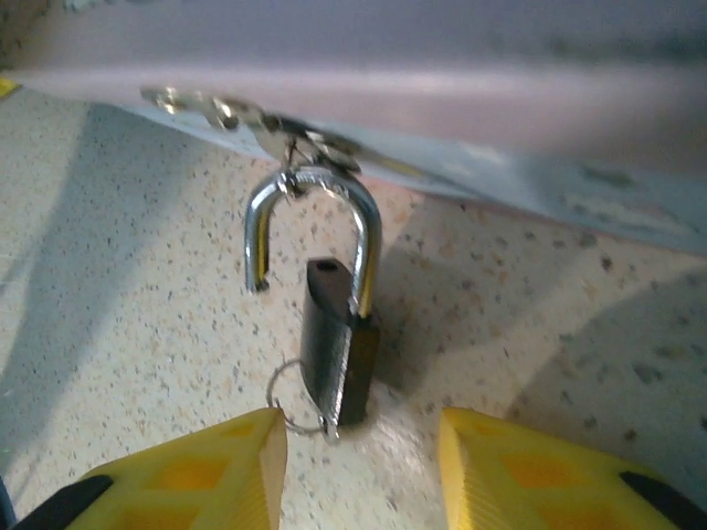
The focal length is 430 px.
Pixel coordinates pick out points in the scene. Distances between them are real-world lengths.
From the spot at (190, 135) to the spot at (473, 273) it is 14.3 centimeters.
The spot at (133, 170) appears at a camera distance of 21.9 centimeters.
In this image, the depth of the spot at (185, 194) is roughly 18.4 centimeters.
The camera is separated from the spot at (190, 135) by 18.6 centimeters.
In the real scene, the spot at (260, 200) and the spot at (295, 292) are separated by 5.6 centimeters, point to point.
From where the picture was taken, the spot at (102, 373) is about 21.7 centimeters away.
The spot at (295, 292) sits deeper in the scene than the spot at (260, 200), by 5.3 centimeters.
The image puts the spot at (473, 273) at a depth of 10.0 centimeters.
